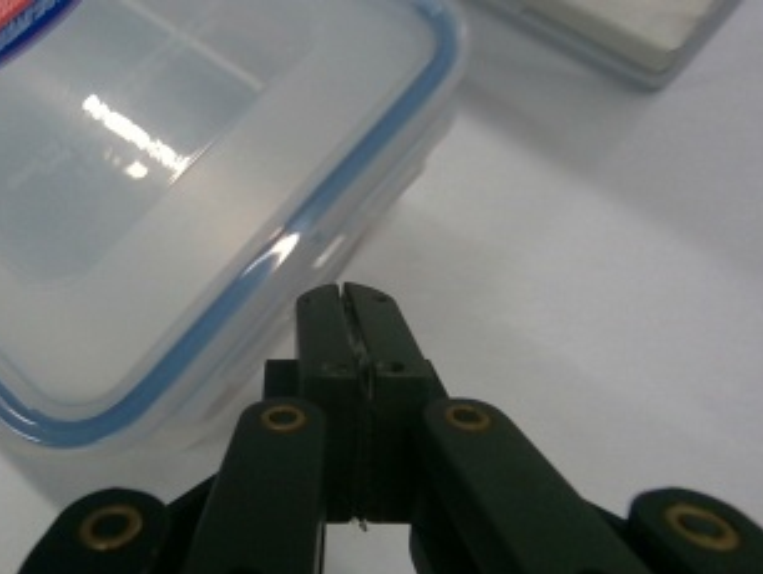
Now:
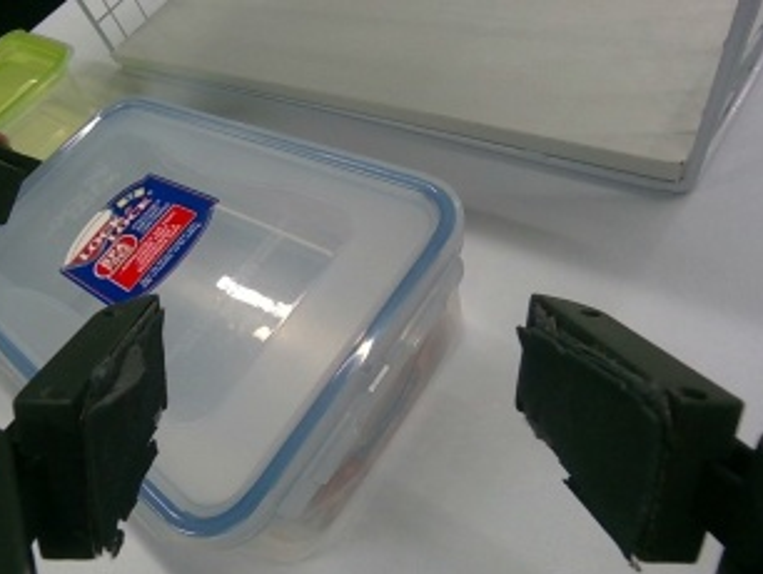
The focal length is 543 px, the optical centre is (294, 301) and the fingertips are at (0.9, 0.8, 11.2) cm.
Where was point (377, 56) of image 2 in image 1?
out of view
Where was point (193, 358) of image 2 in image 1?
[57, 184]
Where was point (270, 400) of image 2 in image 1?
[163, 275]
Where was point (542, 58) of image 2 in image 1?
out of view
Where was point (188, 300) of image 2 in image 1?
[44, 102]
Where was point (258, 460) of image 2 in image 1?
[147, 350]
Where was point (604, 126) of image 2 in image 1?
out of view
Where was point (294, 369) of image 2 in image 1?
[196, 240]
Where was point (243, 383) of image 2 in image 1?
[124, 244]
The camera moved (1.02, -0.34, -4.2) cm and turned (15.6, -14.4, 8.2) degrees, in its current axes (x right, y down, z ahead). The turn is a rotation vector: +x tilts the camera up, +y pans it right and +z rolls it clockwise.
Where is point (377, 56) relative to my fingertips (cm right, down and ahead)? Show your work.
Same point in image 1: out of view, so can't triangulate
Estimated depth ~ 29.7 cm
Right of the camera = (x - centre x) * depth / focal length = (377 - 294) * 29.7 / 543 = 4.5 cm
Down from the camera = (y - centre y) * depth / focal length = (56 - 301) * 29.7 / 543 = -13.4 cm
From the fingertips = (right, down, depth) - fingertips = (4.5, -13.4, 29.7) - (0.9, 0.8, 11.2) = (3.6, -14.2, 18.5) cm
If I closed now, would that point be between the fingertips? no
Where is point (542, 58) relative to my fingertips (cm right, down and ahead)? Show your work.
Same point in image 1: out of view, so can't triangulate
Estimated depth ~ 25.2 cm
Right of the camera ~ 11.6 cm
Down from the camera ~ -11.4 cm
From the fingertips = (right, down, depth) - fingertips = (11.6, -11.4, 25.2) - (0.9, 0.8, 11.2) = (10.7, -12.2, 14.0) cm
If I closed now, would that point be between the fingertips? no
